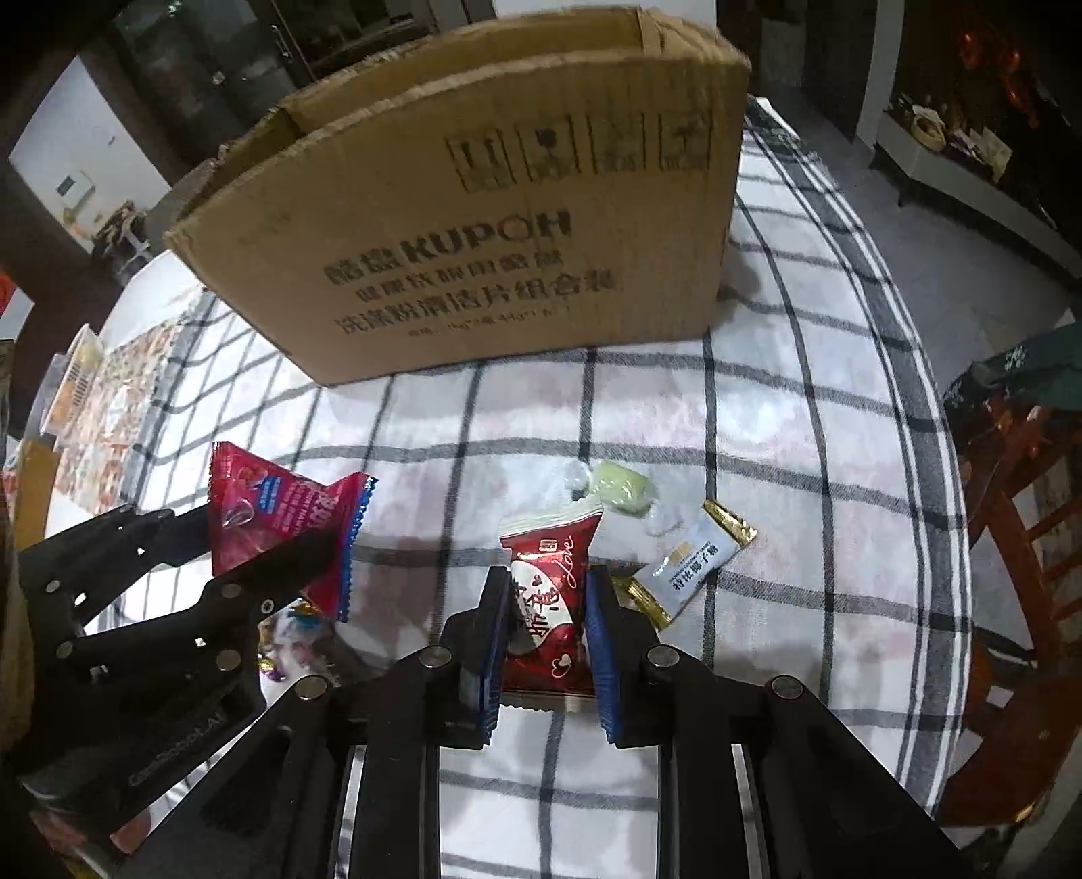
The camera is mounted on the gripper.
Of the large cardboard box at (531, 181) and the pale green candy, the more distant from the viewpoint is the pale green candy.
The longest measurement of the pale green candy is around 1.1 inches.
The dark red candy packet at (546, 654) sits 4.2 inches from the camera.
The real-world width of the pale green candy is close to 0.7 inches.
